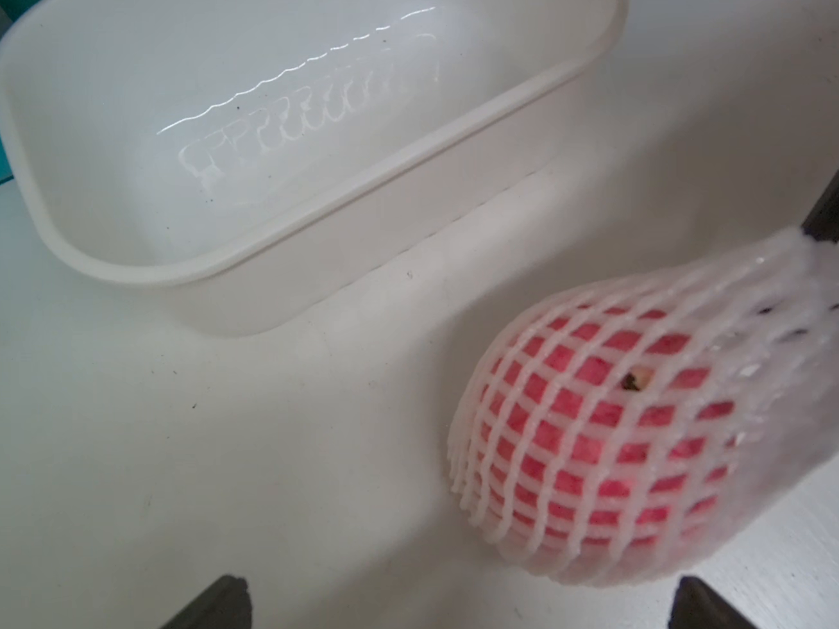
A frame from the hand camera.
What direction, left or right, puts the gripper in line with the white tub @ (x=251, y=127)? left
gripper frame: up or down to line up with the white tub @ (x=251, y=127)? up
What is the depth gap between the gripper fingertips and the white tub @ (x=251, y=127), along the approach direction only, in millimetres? 201
